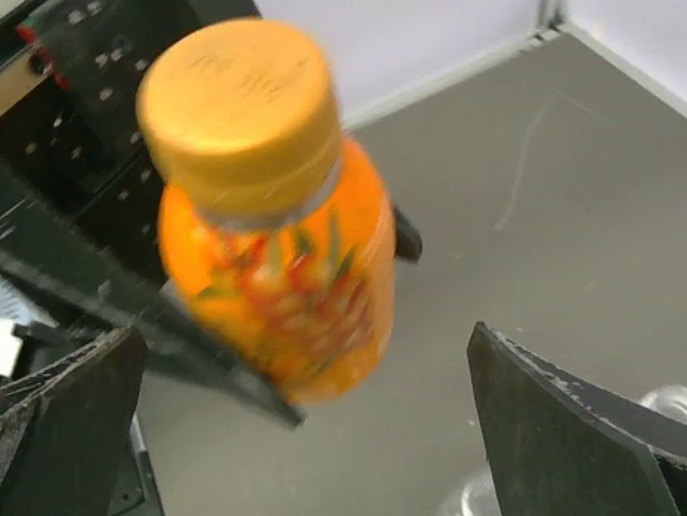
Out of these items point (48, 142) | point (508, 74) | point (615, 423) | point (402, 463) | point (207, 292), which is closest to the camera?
point (615, 423)

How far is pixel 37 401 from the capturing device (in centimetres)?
9.1

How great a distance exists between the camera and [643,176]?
0.653 m

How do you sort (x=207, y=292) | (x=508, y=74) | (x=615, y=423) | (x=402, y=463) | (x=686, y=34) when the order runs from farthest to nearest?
(x=508, y=74), (x=686, y=34), (x=402, y=463), (x=207, y=292), (x=615, y=423)

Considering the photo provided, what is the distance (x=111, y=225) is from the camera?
18.2cm

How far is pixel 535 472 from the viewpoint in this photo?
107 millimetres

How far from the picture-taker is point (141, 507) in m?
0.520

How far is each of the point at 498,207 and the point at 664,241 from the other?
0.169 meters

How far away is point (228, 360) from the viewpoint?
0.523 ft

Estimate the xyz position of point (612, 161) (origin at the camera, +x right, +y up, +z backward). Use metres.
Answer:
(0.307, 0.110, -0.672)

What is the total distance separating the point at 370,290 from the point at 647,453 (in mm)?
84

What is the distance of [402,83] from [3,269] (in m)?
0.777

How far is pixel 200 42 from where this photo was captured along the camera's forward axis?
12.1 centimetres

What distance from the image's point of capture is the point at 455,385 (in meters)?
0.547

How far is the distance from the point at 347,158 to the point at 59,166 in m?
0.091

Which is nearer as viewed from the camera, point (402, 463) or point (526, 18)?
point (402, 463)

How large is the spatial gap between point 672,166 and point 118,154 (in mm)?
653

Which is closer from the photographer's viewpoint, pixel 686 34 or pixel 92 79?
pixel 92 79

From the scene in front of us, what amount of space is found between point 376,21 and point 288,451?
0.546m

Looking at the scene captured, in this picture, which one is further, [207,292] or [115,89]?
[115,89]

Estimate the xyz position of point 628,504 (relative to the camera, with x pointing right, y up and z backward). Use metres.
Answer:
(0.037, -0.032, -0.077)

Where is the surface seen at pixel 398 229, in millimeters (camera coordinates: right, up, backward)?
(17, 9, -186)

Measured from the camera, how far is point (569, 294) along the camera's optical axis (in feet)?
1.910
